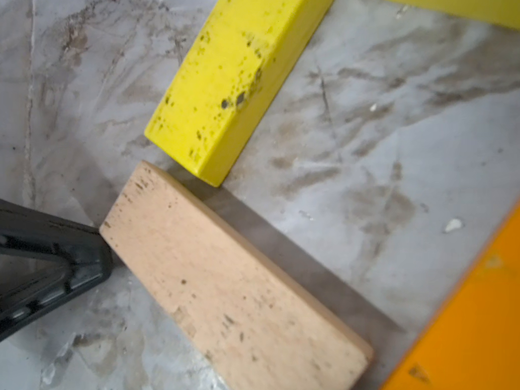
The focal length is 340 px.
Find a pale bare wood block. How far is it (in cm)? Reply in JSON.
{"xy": [287, 357], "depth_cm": 8.1}
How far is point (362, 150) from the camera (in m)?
0.095
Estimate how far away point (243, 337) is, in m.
0.087
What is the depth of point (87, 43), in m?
0.164
